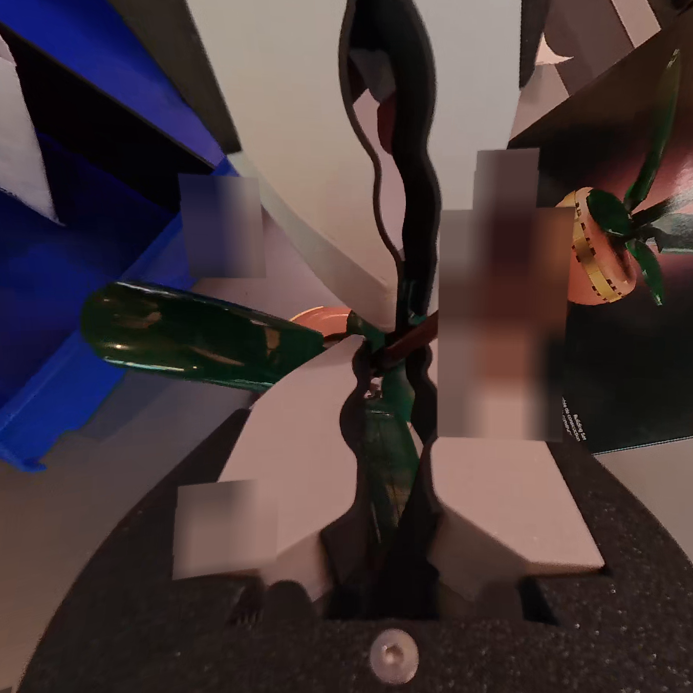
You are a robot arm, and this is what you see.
How far is it from pixel (x=330, y=274) over to the glossy green leaf @ (x=386, y=460)?
Roughly 2.4 inches

Along the viewing direction, how far away is the glossy green leaf @ (x=386, y=460)?
Roughly 4.9 inches

Which is the more faraway one, pixel (x=629, y=577) or pixel (x=632, y=201)?
Pixel (x=632, y=201)

